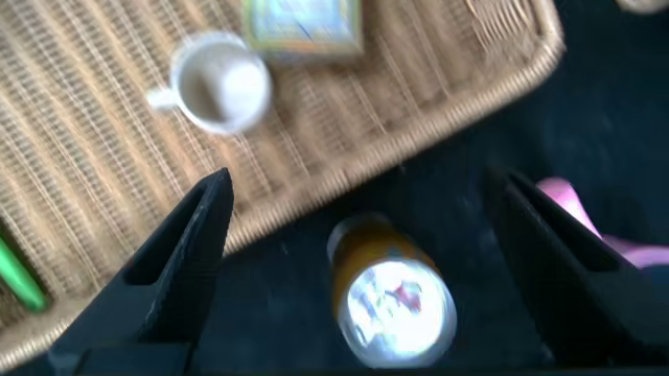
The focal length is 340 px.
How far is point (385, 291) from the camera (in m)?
0.17
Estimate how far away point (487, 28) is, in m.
0.22
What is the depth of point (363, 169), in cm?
18.4
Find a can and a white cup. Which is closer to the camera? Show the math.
Can: at (395, 314), depth ≈ 17.6 cm
White cup: at (220, 90), depth ≈ 21.6 cm
Depths: 17.6 < 21.6
Answer: can
